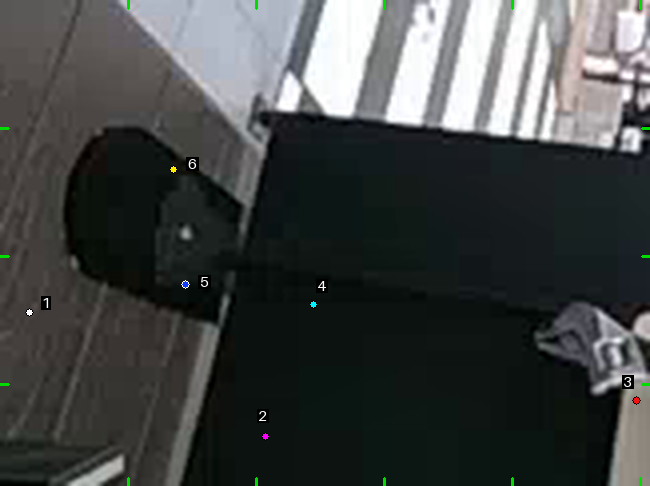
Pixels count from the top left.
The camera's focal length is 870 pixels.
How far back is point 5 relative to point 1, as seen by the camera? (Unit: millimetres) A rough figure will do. 103 mm.
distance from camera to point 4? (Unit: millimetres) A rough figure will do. 553 mm.
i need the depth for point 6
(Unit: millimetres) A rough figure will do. 460 mm.
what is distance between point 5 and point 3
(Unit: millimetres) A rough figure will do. 252 mm.
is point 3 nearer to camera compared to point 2 Yes.
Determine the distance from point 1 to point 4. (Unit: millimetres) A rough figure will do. 201 mm.
